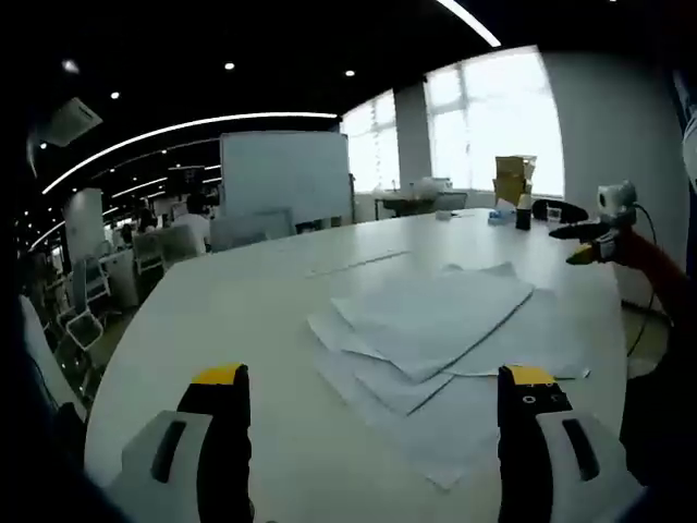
- Along the viewing direction, how far away is the smooth pale worktop seen at x=218, y=316? Reply in plain English.
- That's 13.2 inches.
- Estimate the camera's range to the spot at x=375, y=281. Reply in plain English.
- Around 18.1 inches.
- Depth reading at the spot at x=449, y=440? Reply in plain English.
- Approximately 5.2 inches.
- Depth estimate for the spot at x=331, y=304, please. Reply in plain English.
- Estimated at 14.9 inches.
